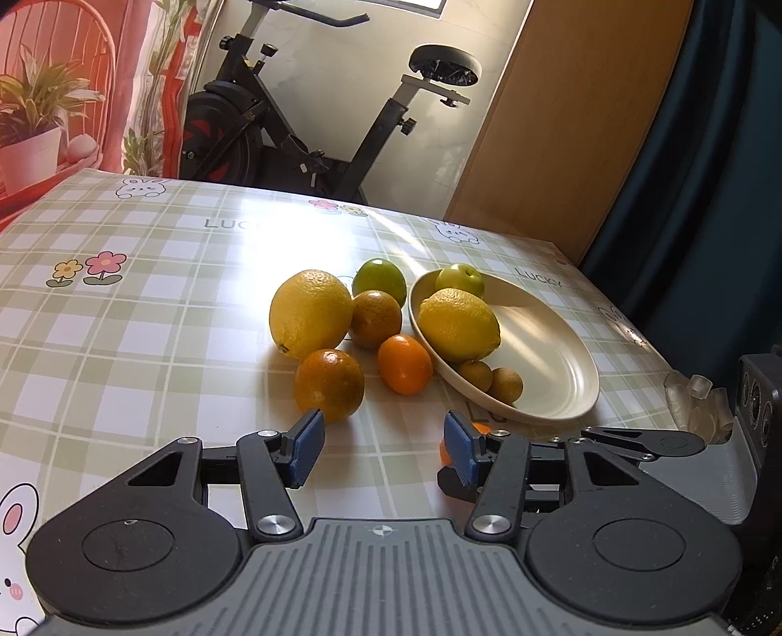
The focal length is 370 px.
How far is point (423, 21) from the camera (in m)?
0.902
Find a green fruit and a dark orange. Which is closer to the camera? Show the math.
Green fruit: at (380, 281), depth: about 28.5 cm
Dark orange: at (330, 383), depth: about 19.1 cm
Compare the depths: 19.1 < 28.5
Closer to the camera: dark orange
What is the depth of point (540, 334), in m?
0.358
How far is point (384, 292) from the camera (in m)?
0.286
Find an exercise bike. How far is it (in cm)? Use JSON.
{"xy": [278, 126], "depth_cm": 96.4}
